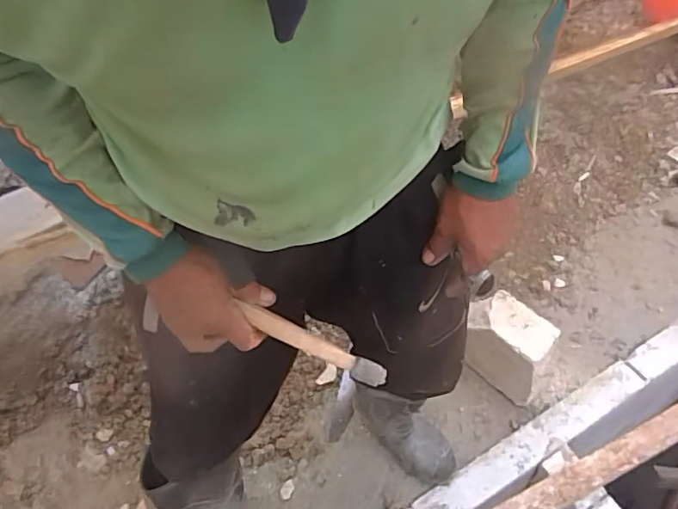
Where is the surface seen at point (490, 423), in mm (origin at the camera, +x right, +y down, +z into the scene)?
(328, 366, 1172)

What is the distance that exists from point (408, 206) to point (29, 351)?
96.1cm

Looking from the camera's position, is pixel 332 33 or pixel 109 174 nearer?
pixel 332 33

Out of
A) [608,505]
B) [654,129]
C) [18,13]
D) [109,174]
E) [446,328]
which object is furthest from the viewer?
[654,129]

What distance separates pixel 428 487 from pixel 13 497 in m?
0.859

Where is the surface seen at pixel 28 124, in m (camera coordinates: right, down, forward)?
(-0.245, -0.103, 0.429)

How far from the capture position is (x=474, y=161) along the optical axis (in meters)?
0.520

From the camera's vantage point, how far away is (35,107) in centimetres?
43.1

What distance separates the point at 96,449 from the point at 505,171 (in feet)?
3.522

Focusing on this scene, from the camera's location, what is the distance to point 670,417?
3.693 ft

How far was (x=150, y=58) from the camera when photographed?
0.903 feet

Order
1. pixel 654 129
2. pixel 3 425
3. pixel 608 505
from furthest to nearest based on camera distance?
pixel 654 129
pixel 3 425
pixel 608 505

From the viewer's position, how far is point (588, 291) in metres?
1.352

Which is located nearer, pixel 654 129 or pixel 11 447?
pixel 11 447

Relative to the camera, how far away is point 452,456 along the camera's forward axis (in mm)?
1111

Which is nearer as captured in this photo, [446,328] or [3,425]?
[446,328]

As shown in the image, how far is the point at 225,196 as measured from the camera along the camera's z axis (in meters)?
0.429

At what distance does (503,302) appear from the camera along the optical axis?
1.136 metres

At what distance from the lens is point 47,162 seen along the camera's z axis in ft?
1.476

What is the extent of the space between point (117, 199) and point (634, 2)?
2042 millimetres

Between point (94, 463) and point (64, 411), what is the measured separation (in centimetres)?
13.2

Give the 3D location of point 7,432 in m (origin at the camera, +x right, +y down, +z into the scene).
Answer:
(-0.703, 0.378, 1.149)

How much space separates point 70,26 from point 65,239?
89.2cm
